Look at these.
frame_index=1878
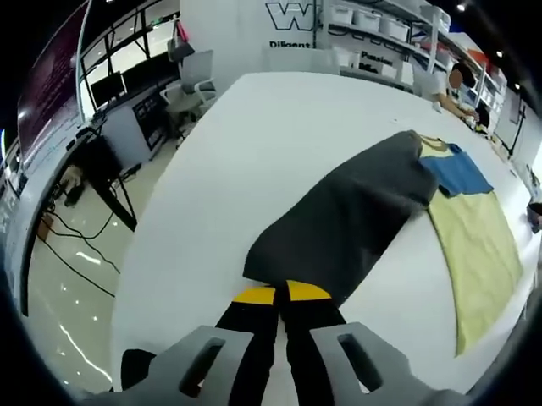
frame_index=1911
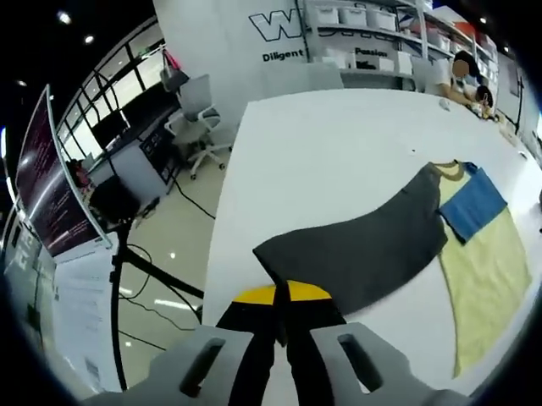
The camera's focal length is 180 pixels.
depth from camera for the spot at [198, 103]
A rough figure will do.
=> ~1557 mm
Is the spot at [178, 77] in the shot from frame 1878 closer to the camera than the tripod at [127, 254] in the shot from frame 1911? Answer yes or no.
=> No
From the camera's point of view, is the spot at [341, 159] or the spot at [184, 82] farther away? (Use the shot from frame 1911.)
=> The spot at [184, 82]
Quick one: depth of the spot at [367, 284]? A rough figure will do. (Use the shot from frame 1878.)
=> ~132 mm
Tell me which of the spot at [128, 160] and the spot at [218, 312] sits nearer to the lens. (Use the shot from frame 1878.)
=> The spot at [218, 312]
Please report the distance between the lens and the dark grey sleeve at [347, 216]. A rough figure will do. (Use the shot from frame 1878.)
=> ~162 mm
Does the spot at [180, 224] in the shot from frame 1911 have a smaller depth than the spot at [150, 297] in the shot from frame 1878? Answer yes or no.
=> No
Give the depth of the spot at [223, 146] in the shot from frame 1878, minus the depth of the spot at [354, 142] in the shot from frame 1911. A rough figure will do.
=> -133 mm
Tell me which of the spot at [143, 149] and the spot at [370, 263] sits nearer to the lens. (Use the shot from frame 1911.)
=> The spot at [370, 263]
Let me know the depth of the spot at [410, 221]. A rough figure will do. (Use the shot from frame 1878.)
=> ~168 mm
